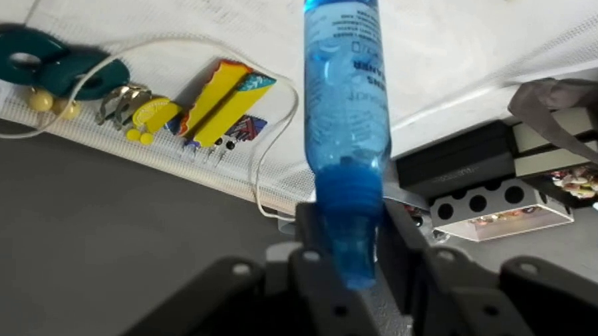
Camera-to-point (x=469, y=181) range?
roughly 19.2 in
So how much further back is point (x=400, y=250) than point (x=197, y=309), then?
roughly 1.6 in
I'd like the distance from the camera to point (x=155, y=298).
roughly 17.5 in
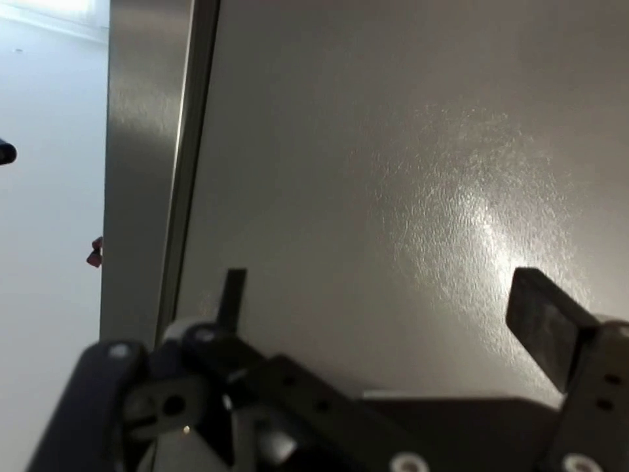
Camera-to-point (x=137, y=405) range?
roughly 4.1 in
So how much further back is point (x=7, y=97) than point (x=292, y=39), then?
roughly 102.7 in
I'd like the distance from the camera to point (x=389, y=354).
roughly 20.7 in
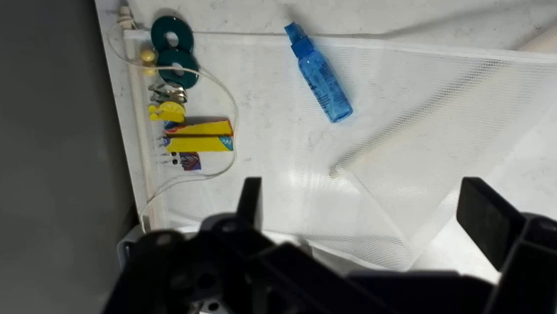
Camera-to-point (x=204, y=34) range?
roughly 17.9 in
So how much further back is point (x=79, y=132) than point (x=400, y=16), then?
roughly 4.9 in
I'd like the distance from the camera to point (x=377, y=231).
roughly 20.3 in
